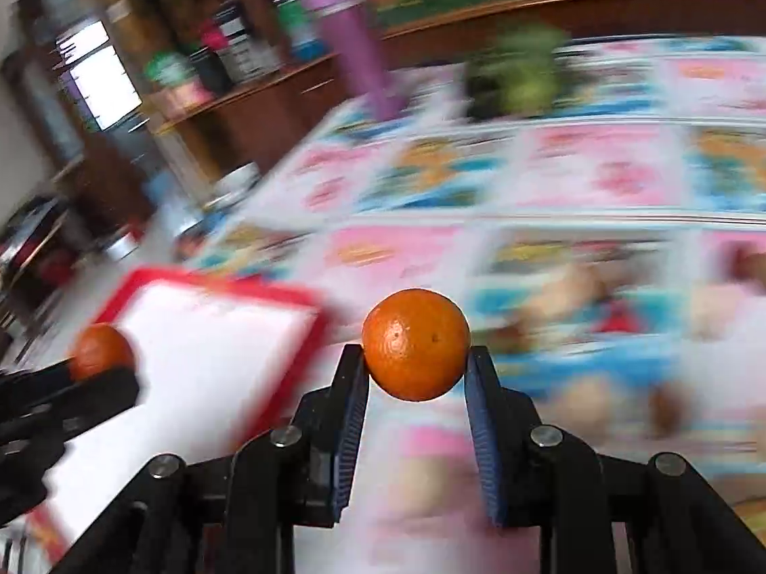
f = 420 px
[request] what is distance of the orange near column 414, row 336 to the camera
Give it in m. No need to be exact. Return JSON.
[reply] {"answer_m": 0.11}
[request] Estimate the orange near column 414, row 336's real width, not how big it looks in the image. Give it in m. No need to be exact. Return JSON.
[reply] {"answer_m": 0.03}
